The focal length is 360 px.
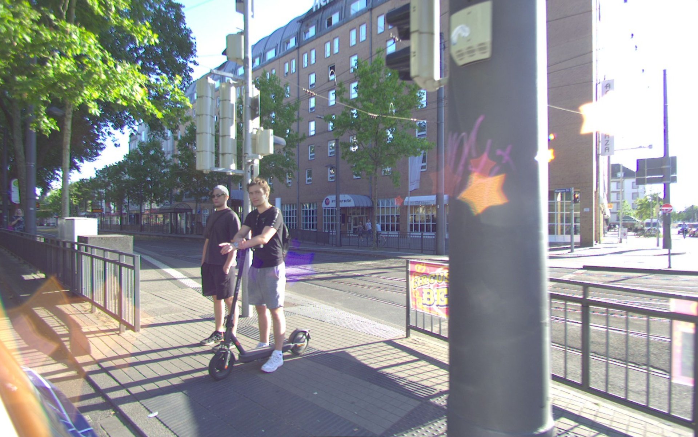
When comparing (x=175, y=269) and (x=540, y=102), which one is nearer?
(x=540, y=102)

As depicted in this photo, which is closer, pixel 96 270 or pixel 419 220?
pixel 96 270

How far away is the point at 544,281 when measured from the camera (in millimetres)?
9179

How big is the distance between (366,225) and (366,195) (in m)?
6.75

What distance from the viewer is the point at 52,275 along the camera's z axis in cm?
775

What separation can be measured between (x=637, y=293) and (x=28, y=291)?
12.3 metres

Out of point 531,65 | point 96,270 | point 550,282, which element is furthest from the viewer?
point 550,282

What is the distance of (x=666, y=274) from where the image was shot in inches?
417

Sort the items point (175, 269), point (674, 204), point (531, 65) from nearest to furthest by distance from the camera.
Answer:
point (531, 65)
point (175, 269)
point (674, 204)

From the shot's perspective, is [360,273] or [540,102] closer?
[540,102]

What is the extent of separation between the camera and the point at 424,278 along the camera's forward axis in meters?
9.92

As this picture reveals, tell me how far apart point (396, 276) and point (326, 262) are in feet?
14.0

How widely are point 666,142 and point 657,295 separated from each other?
75.5 ft

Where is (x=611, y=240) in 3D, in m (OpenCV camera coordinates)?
(23.70, 2.03, 32.11)

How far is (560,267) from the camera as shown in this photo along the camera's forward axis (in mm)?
11968

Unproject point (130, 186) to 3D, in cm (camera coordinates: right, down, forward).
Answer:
(-2621, -361, 4456)

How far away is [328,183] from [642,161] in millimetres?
27268

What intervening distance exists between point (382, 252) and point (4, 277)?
12.9 meters

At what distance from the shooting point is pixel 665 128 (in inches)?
941

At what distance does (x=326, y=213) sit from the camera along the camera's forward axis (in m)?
41.3

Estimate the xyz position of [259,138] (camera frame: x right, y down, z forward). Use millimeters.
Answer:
(-1295, -1186, 5607)

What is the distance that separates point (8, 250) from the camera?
47.6 feet

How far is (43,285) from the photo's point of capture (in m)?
7.54
